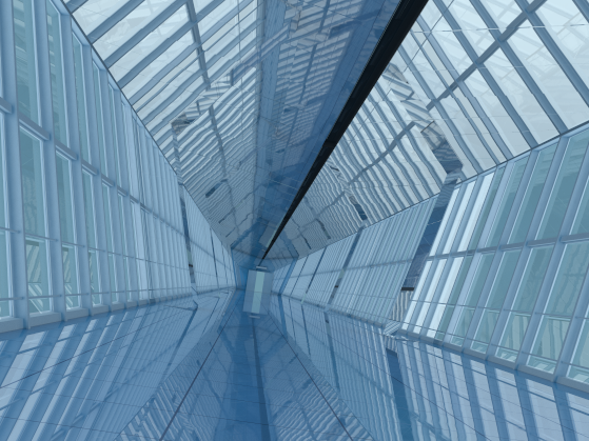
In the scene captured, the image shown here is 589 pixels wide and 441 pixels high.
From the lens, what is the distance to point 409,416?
7132mm

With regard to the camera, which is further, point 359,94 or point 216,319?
point 216,319

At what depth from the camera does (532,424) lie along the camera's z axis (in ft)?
25.6

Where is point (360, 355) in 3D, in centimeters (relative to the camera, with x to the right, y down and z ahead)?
(96, 184, 1385)

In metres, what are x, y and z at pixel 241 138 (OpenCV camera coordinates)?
(-1.23, -1.90, 21.13)

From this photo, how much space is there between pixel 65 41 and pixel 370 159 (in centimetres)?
859

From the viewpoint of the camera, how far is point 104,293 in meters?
15.6

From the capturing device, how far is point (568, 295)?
31.6 metres

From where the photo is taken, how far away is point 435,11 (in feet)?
29.0

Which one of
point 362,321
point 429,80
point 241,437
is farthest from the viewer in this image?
point 362,321

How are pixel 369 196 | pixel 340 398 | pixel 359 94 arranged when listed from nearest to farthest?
pixel 340 398 < pixel 359 94 < pixel 369 196

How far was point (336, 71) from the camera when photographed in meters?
12.1

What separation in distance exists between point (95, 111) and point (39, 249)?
7.91 m

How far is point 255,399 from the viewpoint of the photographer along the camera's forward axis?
6.77 meters

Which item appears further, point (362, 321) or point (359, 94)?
point (362, 321)

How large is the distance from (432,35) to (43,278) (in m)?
15.6

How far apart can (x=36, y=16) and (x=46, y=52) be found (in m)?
0.56

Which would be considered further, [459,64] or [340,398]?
[459,64]

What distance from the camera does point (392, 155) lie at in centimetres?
2014

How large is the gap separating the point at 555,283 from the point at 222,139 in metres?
15.0

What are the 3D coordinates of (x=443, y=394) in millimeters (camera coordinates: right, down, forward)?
(1437, 1599, 9398)

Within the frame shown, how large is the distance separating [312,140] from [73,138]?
18.4 feet

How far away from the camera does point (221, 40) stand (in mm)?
12552
